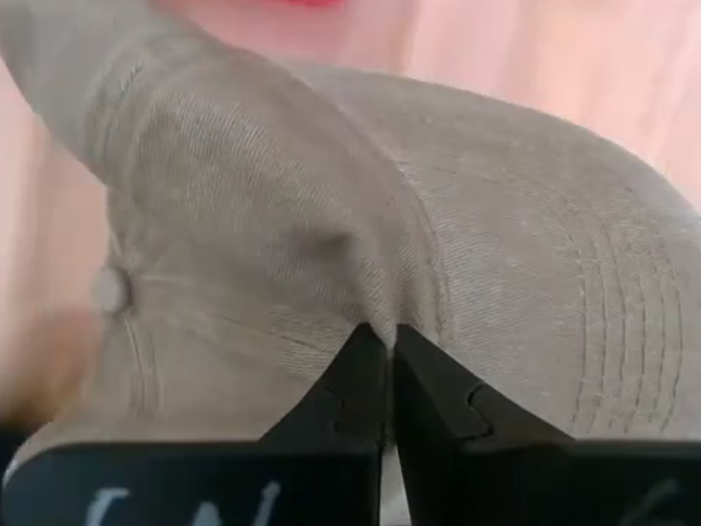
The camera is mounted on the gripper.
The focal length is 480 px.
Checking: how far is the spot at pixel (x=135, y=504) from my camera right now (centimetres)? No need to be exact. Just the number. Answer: 3
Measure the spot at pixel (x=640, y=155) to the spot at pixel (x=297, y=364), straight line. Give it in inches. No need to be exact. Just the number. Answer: 9
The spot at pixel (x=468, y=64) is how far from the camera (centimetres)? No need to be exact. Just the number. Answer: 22
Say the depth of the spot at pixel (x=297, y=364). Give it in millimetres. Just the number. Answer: 114
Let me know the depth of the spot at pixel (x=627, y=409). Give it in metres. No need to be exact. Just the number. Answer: 0.13
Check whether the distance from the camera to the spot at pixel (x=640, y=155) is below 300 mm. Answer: Yes.
